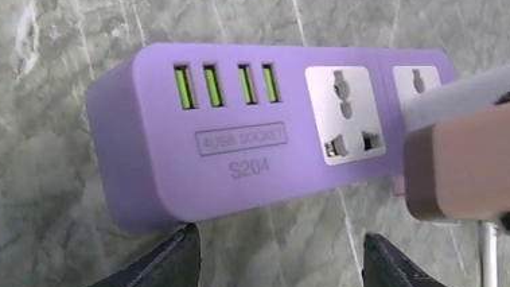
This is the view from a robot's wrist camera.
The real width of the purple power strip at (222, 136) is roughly 48 millimetres.
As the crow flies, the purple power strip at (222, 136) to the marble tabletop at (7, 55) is 62 millimetres.
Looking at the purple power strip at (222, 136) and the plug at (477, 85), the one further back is the plug.
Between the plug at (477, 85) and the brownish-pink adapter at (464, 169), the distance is 64 millimetres.
